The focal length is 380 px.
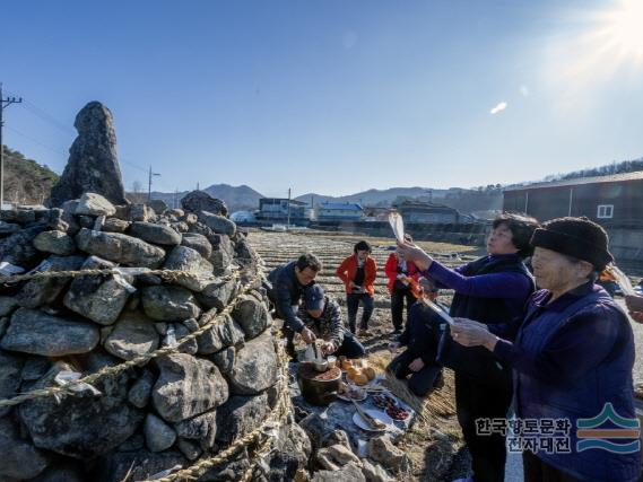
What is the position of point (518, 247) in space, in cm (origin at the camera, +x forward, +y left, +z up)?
(337, -171, -6)

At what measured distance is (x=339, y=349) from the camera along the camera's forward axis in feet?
19.7

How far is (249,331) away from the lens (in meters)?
3.38

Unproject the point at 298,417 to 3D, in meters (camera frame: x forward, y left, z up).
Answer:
(4.36, 0.27, -2.04)

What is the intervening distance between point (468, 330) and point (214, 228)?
8.94 ft

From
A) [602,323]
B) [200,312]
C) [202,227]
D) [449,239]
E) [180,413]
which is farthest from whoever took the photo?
[449,239]

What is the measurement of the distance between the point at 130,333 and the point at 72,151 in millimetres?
2691

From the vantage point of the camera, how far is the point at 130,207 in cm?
318

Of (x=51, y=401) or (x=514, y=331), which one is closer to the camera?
(x=51, y=401)

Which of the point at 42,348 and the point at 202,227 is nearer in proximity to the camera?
the point at 42,348

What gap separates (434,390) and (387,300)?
225 inches

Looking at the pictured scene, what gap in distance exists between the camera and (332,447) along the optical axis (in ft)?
12.1

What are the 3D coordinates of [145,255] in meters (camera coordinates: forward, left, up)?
(2.76, 1.32, -0.11)

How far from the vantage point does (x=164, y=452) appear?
2452mm

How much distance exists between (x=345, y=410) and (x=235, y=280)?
2.34m

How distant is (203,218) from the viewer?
4121 mm

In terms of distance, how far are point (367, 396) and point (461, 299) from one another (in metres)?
2.11

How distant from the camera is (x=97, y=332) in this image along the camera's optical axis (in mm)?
2451

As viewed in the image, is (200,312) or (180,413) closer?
(180,413)

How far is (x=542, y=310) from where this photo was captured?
2.42 metres

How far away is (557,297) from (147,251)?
9.09 feet

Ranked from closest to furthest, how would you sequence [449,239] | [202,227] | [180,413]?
1. [180,413]
2. [202,227]
3. [449,239]

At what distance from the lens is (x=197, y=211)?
4550 millimetres
